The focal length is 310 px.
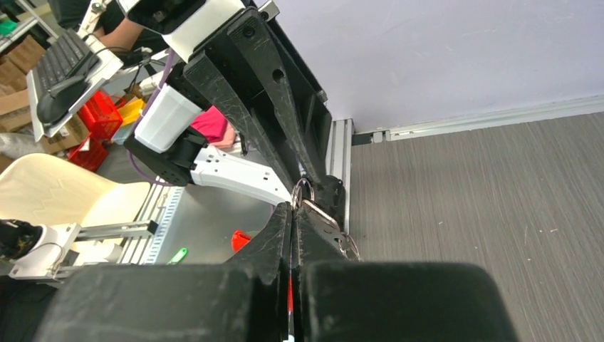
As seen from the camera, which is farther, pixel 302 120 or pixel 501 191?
pixel 501 191

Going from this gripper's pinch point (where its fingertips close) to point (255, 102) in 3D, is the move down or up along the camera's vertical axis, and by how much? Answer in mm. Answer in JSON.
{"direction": "up", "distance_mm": 70}

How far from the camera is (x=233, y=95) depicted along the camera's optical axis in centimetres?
20.7

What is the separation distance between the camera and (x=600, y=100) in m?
0.619

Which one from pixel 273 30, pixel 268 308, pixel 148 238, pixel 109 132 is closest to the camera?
pixel 268 308

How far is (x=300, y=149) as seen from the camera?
0.199m

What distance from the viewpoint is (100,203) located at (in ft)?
5.038

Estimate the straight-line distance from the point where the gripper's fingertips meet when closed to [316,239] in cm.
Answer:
5.2

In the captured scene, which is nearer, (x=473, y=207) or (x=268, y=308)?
(x=268, y=308)

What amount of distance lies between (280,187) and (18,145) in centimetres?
274.6

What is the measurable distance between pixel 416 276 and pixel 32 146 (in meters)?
3.162

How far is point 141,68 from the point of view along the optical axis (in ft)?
2.216

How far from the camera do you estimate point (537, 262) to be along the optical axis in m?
0.472

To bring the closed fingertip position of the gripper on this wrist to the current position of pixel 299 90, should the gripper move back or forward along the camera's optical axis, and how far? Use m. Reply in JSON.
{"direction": "forward", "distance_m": 0.078}

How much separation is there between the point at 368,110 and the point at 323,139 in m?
0.570

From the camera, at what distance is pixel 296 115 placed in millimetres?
203

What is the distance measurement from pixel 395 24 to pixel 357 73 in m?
0.130

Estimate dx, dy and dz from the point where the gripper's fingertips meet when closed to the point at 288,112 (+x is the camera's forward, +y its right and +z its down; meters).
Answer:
(0.052, -0.003, -0.058)

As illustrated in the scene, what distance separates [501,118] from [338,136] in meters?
0.361

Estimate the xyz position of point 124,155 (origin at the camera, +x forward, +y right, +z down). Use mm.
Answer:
(2578, -1466, -161)

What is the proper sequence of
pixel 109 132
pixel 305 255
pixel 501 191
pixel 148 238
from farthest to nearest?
pixel 109 132 → pixel 148 238 → pixel 501 191 → pixel 305 255

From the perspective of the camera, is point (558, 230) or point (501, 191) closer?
point (558, 230)

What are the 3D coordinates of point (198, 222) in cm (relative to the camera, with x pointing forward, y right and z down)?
(76.1, -24.7, 11.8)

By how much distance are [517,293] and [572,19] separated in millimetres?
488

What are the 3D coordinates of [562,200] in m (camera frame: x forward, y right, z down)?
(0.513, 0.445, 0.043)

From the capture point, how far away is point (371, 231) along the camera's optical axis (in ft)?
1.954

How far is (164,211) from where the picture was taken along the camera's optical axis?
82.5cm
